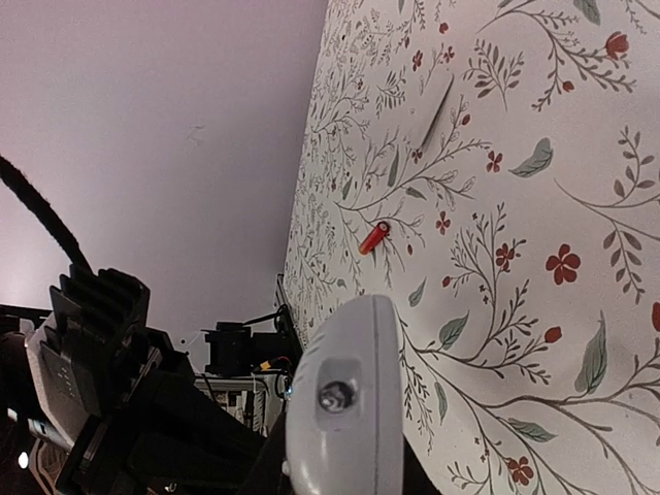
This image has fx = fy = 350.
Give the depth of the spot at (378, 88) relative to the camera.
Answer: The spot at (378, 88) lies at roughly 31.2 centimetres from the camera.
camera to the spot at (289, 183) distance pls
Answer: The spot at (289, 183) has a depth from the camera of 69.7 centimetres.
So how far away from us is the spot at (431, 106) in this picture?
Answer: The spot at (431, 106) lies at roughly 22.5 centimetres from the camera.
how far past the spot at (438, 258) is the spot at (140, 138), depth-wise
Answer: From the viewpoint, the spot at (140, 138) is farther than the spot at (438, 258) by approximately 38.0 centimetres.
